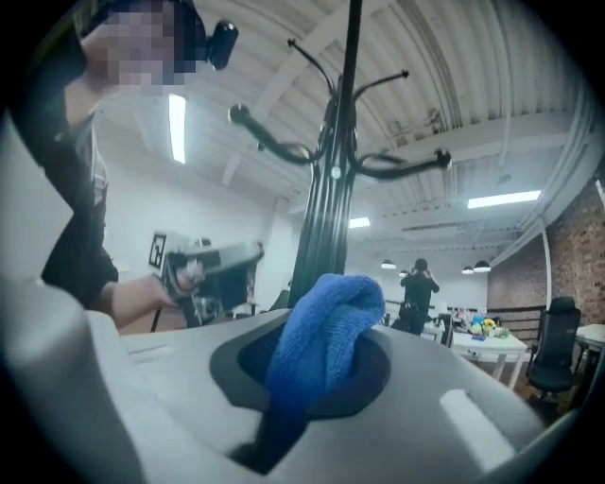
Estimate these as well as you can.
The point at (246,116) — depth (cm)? around 10.9 centimeters
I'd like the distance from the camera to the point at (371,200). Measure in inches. around 107.4 inches
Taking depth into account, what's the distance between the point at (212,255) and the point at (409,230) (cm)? around 399.5 centimeters
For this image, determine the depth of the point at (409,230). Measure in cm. around 307.3 centimeters
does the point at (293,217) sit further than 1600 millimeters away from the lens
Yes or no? yes
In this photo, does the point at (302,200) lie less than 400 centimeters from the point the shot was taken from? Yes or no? yes
